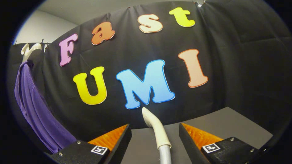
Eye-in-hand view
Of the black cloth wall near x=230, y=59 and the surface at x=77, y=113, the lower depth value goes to the black cloth wall near x=230, y=59.
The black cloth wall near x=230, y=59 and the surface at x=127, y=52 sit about 0.736 m from each other.
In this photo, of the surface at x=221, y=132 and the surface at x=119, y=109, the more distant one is the surface at x=119, y=109.
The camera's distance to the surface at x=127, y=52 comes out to 0.679 m.
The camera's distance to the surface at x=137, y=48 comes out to 0.675 m.
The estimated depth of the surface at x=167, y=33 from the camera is 0.664 m.
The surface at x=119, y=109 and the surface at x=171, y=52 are 0.585 m apart.
